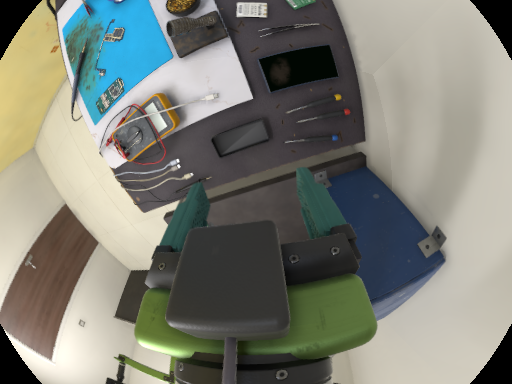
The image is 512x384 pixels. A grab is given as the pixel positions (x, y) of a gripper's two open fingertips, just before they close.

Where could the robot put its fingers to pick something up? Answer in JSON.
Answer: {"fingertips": [[292, 45], [307, 88]]}

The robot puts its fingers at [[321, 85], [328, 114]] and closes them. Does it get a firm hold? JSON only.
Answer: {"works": false, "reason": "blocked"}

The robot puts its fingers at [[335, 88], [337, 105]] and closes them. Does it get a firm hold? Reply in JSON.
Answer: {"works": true}

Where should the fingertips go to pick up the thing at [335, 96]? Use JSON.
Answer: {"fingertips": [[311, 95], [315, 111]]}

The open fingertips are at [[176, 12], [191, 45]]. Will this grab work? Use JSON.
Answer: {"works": true}

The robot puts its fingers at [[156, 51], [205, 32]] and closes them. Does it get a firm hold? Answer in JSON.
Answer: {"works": false, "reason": "slips"}

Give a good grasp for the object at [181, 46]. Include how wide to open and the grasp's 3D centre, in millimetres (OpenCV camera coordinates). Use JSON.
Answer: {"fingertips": [[171, 49], [184, 11]], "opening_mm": 68, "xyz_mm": [-117, -242, 158]}

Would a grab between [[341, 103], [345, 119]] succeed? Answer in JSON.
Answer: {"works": true}

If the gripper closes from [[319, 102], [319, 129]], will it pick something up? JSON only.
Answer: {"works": false, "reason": "blocked"}

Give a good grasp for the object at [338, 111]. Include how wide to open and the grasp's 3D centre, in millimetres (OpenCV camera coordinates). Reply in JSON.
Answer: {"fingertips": [[322, 107], [329, 123]], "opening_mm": 37, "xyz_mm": [142, -155, 307]}

